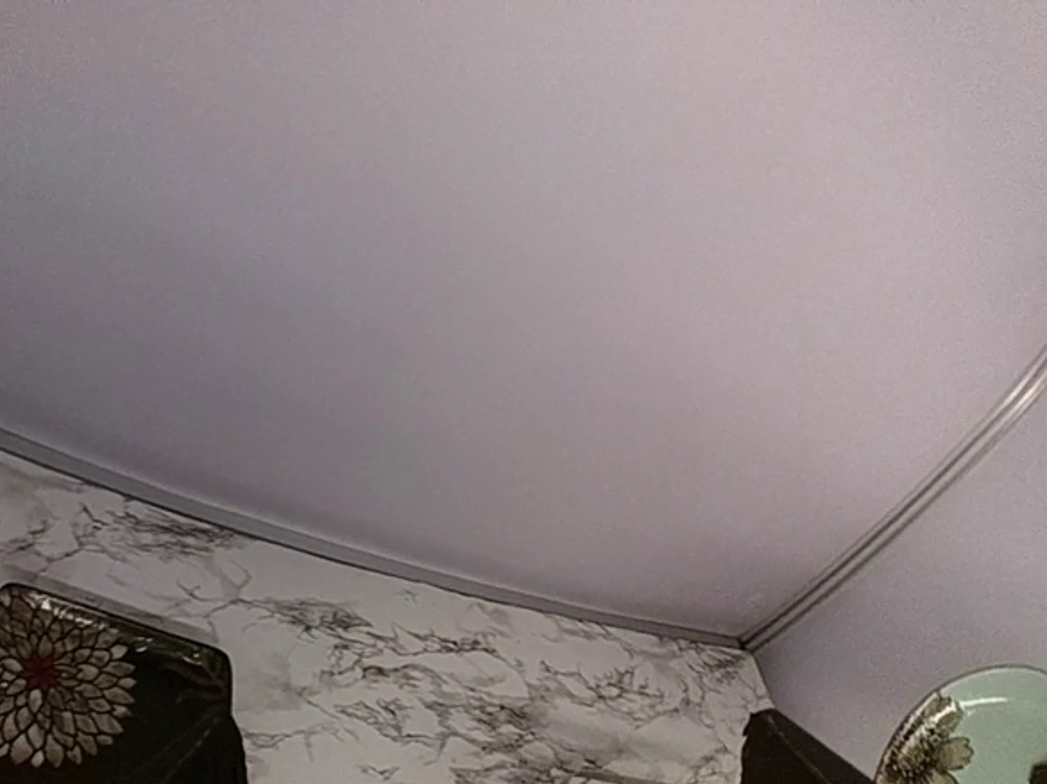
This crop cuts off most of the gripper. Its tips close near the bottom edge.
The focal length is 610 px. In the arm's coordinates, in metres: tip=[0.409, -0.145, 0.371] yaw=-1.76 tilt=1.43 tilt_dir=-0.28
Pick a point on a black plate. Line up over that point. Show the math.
Black plate: at (54, 718)
Where the gripper would land: below the image
Error right in the image ≈ -0.123 m
Error up in the image ≈ 0.104 m
Image right, in the arm's axes = (cos(yaw), sin(yaw)) = (cos(-1.76), sin(-1.76)) = (-0.188, -0.982)
Image up, in the arm's axes = (-sin(yaw), cos(yaw)) = (0.982, -0.188)
Move = error right × image right + error up × image up = -0.123 × (-0.188, -0.982) + 0.104 × (0.982, -0.188) = (0.125, 0.101) m
Target = tip + move = (0.409, -0.145) + (0.125, 0.101) = (0.534, -0.044) m
Distance to move = √(0.125² + 0.101²) = 0.161 m
Lined up before the move (within 0.02 m)? 0.161 ≥ 0.02, so no
